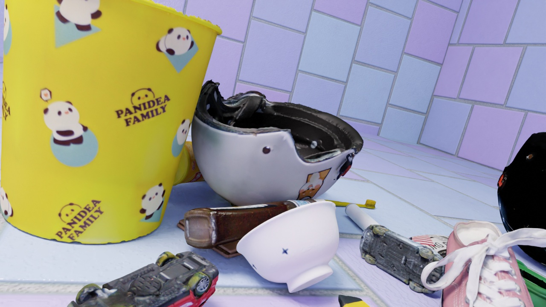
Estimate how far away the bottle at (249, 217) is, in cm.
47.8
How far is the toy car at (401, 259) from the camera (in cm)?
51.8
